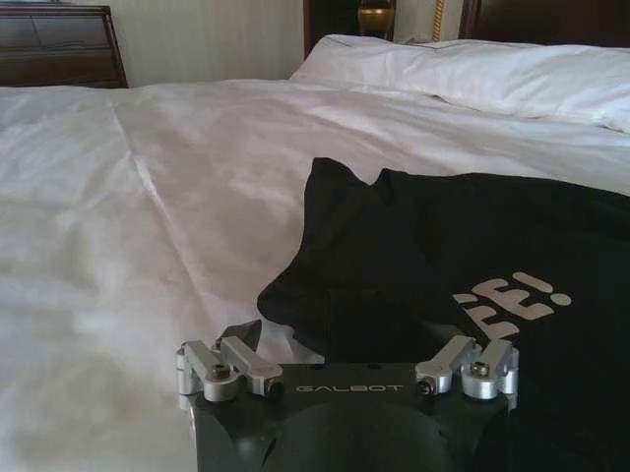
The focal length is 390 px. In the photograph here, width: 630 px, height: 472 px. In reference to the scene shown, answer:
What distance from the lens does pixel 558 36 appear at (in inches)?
63.96

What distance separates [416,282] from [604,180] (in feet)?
1.265

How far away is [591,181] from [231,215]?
45.2cm

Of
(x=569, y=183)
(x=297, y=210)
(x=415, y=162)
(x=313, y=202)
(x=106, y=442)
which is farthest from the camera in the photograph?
(x=415, y=162)

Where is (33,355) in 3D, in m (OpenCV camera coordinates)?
(-0.176, 0.071, 0.239)

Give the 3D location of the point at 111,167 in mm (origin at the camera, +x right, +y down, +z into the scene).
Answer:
(-272, -99, 511)

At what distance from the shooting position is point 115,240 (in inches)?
13.35

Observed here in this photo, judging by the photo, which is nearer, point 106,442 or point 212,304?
point 106,442

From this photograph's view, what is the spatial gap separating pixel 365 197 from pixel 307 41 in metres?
3.417

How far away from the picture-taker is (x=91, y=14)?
2.208 meters

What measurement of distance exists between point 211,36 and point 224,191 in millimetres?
3068

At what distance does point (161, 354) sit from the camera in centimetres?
23.3

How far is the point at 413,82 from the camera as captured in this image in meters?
1.032

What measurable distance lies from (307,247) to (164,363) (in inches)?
5.55

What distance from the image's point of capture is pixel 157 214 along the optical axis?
0.379 m

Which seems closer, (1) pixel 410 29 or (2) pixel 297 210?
(2) pixel 297 210

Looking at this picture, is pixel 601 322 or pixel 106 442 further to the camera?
pixel 601 322

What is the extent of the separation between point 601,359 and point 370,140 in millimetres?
469

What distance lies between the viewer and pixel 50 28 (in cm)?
214.2

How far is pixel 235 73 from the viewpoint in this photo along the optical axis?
125.91 inches

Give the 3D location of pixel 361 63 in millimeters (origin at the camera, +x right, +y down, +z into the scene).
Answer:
(138, -551, 1186)

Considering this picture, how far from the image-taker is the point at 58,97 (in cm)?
96.9

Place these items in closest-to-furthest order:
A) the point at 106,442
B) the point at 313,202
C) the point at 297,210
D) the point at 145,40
1. the point at 106,442
2. the point at 313,202
3. the point at 297,210
4. the point at 145,40
